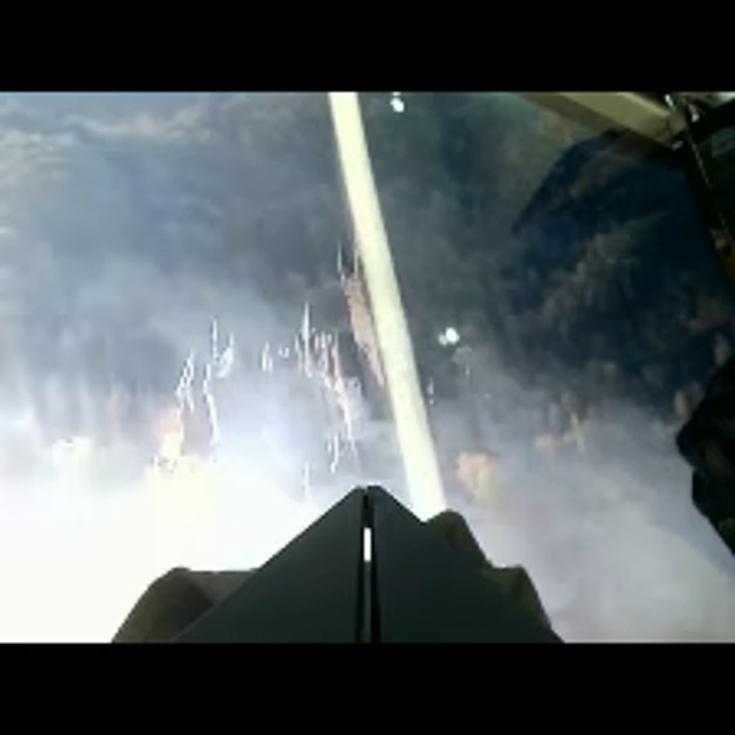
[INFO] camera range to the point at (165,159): 60.7 cm.
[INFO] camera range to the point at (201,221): 60.1 cm.
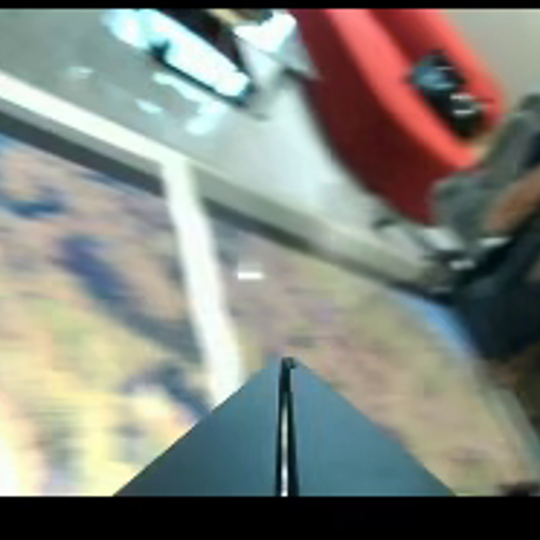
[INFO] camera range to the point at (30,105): 84.8 cm.
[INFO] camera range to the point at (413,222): 418.1 cm.
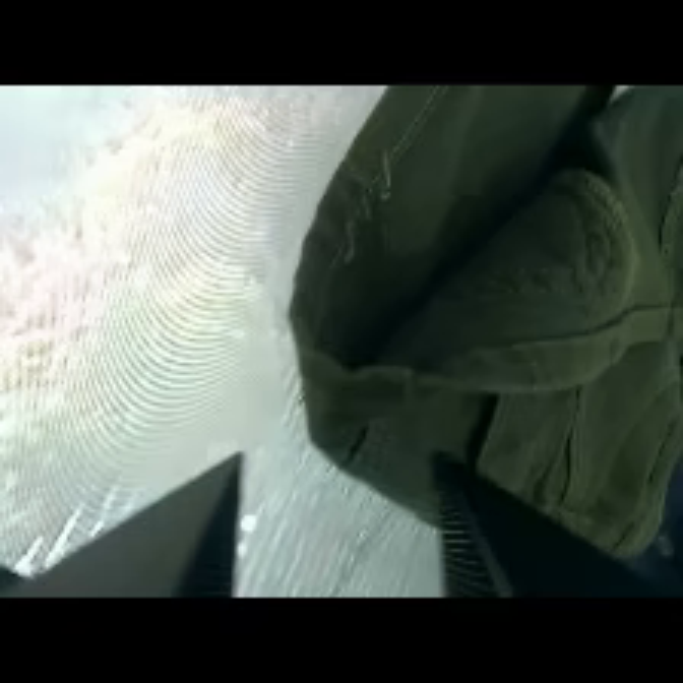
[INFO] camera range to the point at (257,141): 17.9 cm.
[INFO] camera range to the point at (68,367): 15.4 cm.
